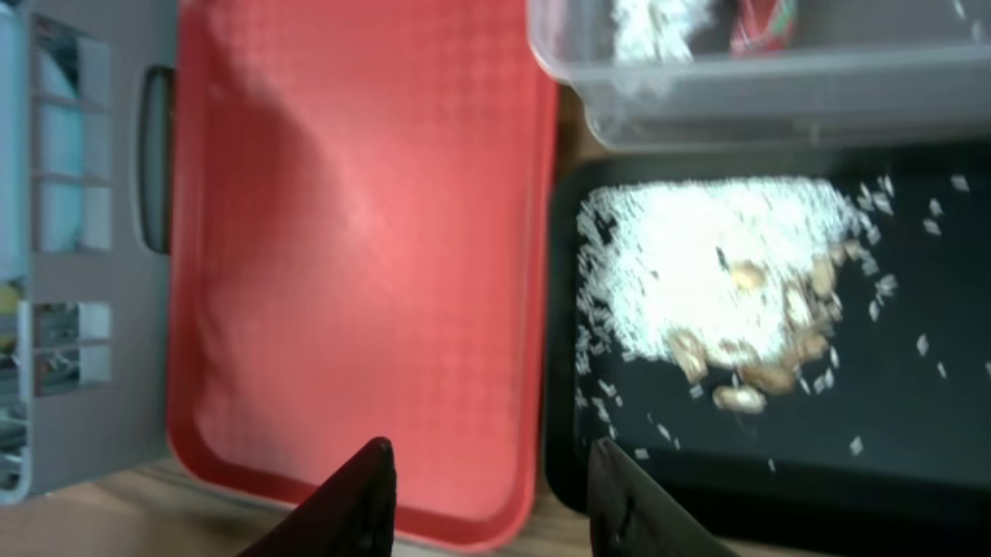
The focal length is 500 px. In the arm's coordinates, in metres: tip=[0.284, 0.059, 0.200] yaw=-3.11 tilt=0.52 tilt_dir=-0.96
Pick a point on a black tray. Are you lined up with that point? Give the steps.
Black tray: pixel (889, 500)
Spot straight below the gripper: (600, 339)
Offset right in the image ≈ 0.143 m
Offset up in the image ≈ -0.075 m
Image right, in the arm's axes = (cos(yaw), sin(yaw)) = (cos(-3.11), sin(-3.11)) = (-1.000, -0.032)
Image up, in the arm's axes = (-sin(yaw), cos(yaw)) = (0.032, -1.000)
Move = offset right · image right + offset up · image up = 0.143 · (-1.000, -0.032) + (-0.075) · (0.032, -1.000) = (-0.145, 0.070) m
Target = tip + move = (0.284, 0.059) + (-0.145, 0.070) = (0.139, 0.129) m
Length of the move = √((-0.145)² + 0.070²) = 0.161 m
Lined up (within 0.02 m)? 0.161 ≥ 0.02, so no
